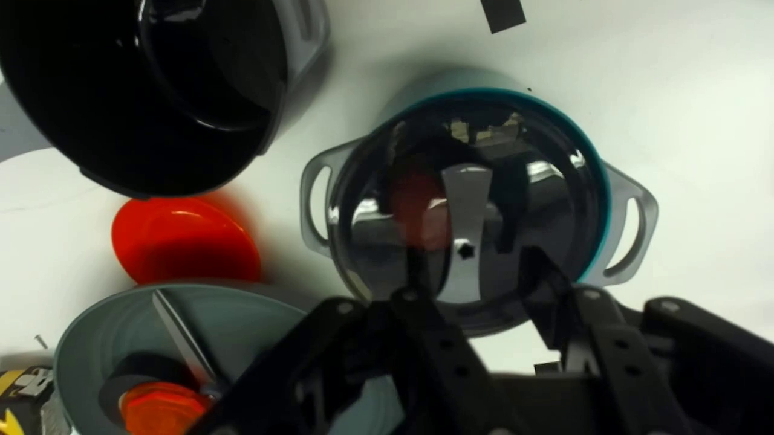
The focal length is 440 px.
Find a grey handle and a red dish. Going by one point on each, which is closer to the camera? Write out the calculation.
Grey handle: at (466, 236), depth ≈ 17.5 cm
Red dish: at (181, 242), depth ≈ 28.3 cm
Depths: 17.5 < 28.3
Answer: grey handle
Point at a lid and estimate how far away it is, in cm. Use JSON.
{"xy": [543, 212], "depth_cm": 17.4}
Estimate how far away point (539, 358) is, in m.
0.318
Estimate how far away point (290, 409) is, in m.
0.087
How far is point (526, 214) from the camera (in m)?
0.173
